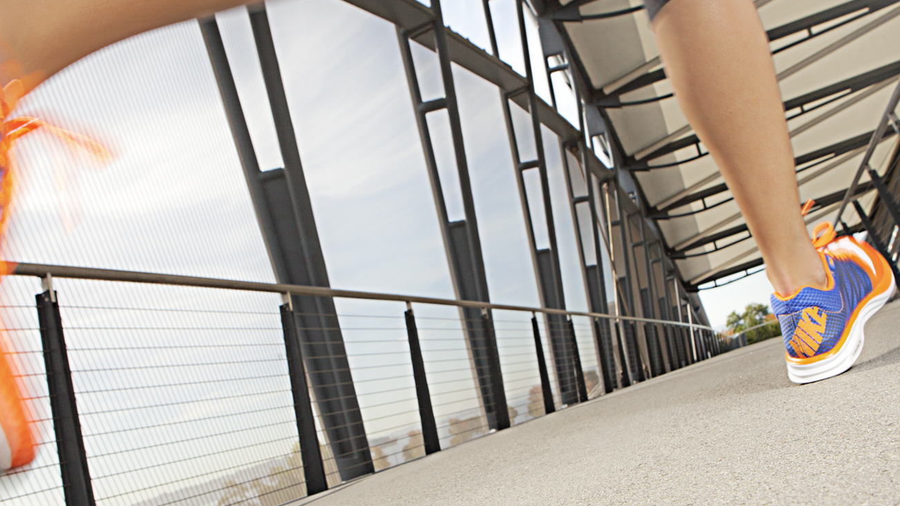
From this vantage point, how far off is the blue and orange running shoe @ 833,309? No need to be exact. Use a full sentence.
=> The scene depth at the blue and orange running shoe @ 833,309 is 79cm.
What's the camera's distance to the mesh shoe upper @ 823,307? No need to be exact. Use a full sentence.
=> In this image, the depth of the mesh shoe upper @ 823,307 is roughly 79cm.
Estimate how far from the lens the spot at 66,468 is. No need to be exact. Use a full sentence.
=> Relative to the camera, the spot at 66,468 sits at a depth of 106cm.
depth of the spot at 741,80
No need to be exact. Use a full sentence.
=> In this image, the depth of the spot at 741,80 is roughly 67cm.
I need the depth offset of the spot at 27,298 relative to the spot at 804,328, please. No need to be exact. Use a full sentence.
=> The spot at 27,298 is more remote from the camera than the spot at 804,328 by 33cm.
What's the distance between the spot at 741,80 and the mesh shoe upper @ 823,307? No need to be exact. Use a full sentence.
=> Measured point to point, the spot at 741,80 and the mesh shoe upper @ 823,307 are 27cm apart.
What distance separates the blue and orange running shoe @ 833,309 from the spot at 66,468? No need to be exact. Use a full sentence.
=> The 3D distance between the blue and orange running shoe @ 833,309 and the spot at 66,468 comes to 100cm.
